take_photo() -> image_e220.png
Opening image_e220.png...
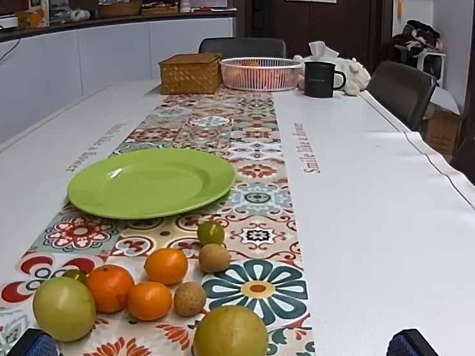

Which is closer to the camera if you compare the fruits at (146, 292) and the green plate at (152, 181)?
The fruits sits closer.

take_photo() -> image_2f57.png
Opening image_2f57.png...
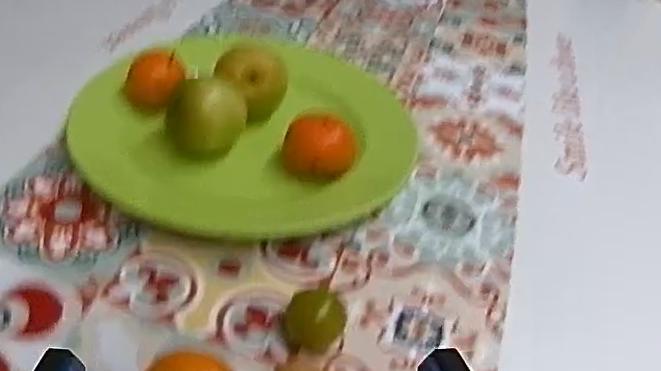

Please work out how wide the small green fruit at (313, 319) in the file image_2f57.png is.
I'd estimate 2.8 centimetres.

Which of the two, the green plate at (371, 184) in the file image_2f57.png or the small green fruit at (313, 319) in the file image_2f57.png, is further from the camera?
The green plate, it's more distant.

